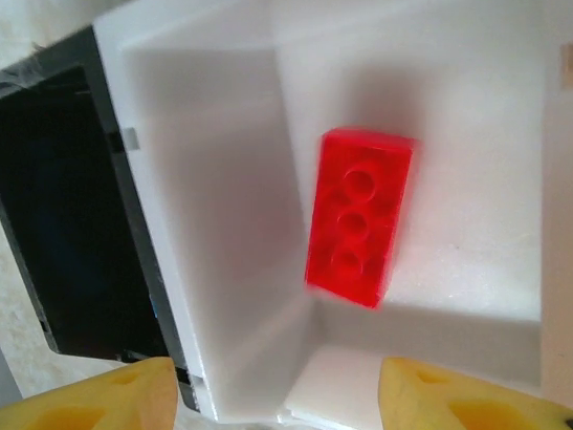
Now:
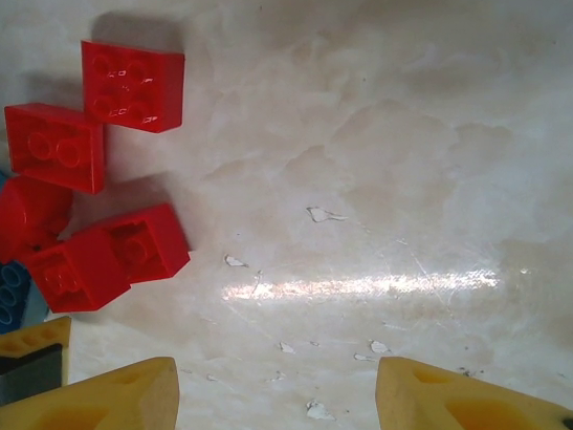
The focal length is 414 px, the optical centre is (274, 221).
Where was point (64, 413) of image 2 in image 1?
on the gripper
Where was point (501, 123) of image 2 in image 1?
out of view
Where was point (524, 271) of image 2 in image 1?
out of view
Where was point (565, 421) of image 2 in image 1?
on the gripper
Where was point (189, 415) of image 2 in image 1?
out of view
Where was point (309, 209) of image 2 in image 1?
out of view
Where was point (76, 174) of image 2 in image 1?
out of view
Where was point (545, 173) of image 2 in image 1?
out of view
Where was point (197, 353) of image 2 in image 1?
out of view
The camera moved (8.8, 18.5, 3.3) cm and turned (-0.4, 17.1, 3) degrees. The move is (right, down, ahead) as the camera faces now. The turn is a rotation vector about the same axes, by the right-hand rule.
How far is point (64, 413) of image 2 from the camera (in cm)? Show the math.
Same point in image 1: it moves with the camera, so can't triangulate
Depth: about 7.0 cm
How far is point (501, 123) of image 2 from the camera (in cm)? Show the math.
Same point in image 1: out of view, so can't triangulate
Depth: about 15.0 cm
